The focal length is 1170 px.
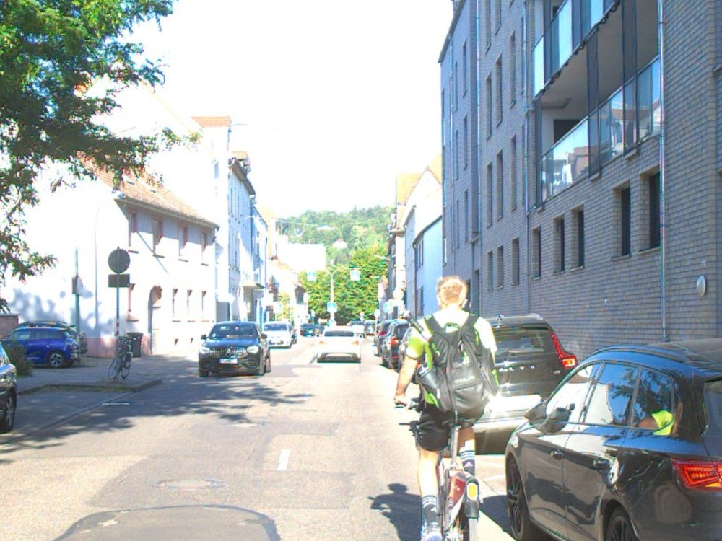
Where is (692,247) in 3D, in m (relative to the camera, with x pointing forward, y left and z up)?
(17.16, -4.82, 0.32)

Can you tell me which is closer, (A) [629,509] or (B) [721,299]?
(A) [629,509]

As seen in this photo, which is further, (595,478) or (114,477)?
(114,477)

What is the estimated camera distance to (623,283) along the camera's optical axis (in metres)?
21.3

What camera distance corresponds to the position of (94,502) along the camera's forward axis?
33.7ft

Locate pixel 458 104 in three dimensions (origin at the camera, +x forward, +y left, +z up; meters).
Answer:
(50.54, -4.17, 6.75)

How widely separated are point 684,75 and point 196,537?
38.8ft

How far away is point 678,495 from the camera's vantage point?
18.4ft

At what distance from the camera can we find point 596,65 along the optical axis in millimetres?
23138

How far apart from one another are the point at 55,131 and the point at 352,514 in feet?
32.6

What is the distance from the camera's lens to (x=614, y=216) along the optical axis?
72.2 ft

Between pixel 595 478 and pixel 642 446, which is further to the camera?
pixel 595 478

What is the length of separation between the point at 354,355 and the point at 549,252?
1856 centimetres

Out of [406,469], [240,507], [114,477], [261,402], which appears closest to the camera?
[240,507]

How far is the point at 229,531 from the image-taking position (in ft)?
28.5

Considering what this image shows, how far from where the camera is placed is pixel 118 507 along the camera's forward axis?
996 cm

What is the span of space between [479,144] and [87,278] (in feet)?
60.8

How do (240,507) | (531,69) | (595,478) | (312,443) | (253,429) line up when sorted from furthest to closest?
(531,69)
(253,429)
(312,443)
(240,507)
(595,478)

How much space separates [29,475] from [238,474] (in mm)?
2290

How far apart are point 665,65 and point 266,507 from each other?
11153 mm

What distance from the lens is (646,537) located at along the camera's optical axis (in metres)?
6.11

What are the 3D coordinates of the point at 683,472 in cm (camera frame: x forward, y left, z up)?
(574, -159, -95)

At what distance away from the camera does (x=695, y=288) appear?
16.9m
